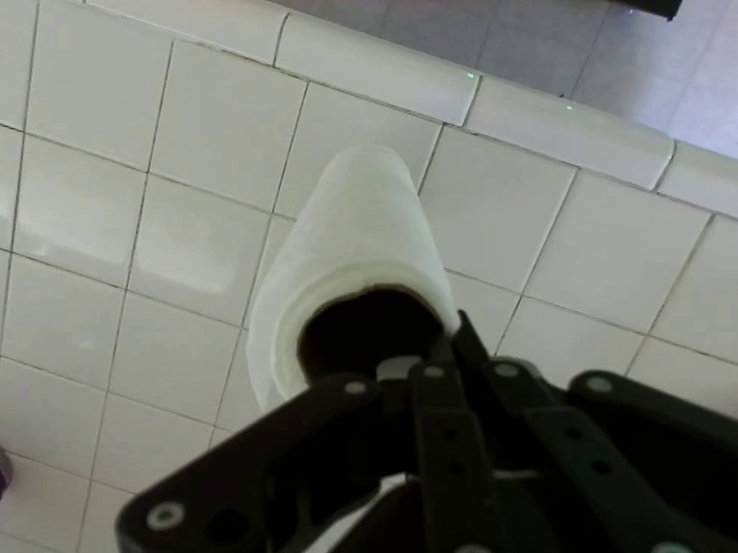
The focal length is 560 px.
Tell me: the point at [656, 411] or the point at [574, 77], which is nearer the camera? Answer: It's the point at [656, 411].
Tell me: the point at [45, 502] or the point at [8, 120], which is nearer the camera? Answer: It's the point at [8, 120].
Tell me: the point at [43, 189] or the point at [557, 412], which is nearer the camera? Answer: It's the point at [557, 412].
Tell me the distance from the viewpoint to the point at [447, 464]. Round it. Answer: Around 9 centimetres.
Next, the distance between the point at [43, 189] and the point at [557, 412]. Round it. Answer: I get 51 centimetres.
